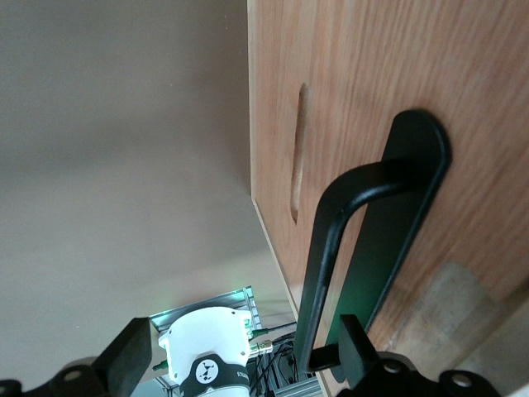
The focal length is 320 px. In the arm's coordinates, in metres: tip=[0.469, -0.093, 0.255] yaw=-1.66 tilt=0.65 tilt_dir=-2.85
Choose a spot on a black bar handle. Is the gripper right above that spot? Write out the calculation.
Black bar handle: pixel (323, 240)
Where the gripper would land: (188, 94)
Gap right in the image ≈ 0.033 m
Gap up in the image ≈ 0.052 m, ignoring height (the point only appears below the landing spot because of the viewpoint)
Image right, in the arm's axes = (cos(yaw), sin(yaw)) = (cos(-1.66), sin(-1.66)) = (-0.089, -0.996)
Image up, in the arm's axes = (-sin(yaw), cos(yaw)) = (0.996, -0.089)
Move = gap right × image right + gap up × image up = 0.033 × (-0.089, -0.996) + 0.052 × (0.996, -0.089) = (0.049, -0.037) m
New position = tip + move = (0.469, -0.093) + (0.049, -0.037) = (0.518, -0.130) m
Distance to move = √(0.049² + (-0.037)²) = 0.061 m
Lined up (within 0.02 m)? 0.061 ≥ 0.02, so no
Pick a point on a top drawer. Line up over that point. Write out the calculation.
Top drawer: pixel (372, 91)
Where the gripper would land: (188, 94)
Gap right in the image ≈ 0.070 m
Gap up in the image ≈ 0.090 m
Image right, in the arm's axes = (cos(yaw), sin(yaw)) = (cos(-1.66), sin(-1.66)) = (-0.089, -0.996)
Image up, in the arm's axes = (-sin(yaw), cos(yaw)) = (0.996, -0.089)
Move = gap right × image right + gap up × image up = 0.070 × (-0.089, -0.996) + 0.090 × (0.996, -0.089) = (0.083, -0.078) m
New position = tip + move = (0.469, -0.093) + (0.083, -0.078) = (0.552, -0.171) m
Distance to move = √(0.083² + (-0.078)²) = 0.114 m
Already lined up (within 0.02 m)? 0.114 ≥ 0.02, so no
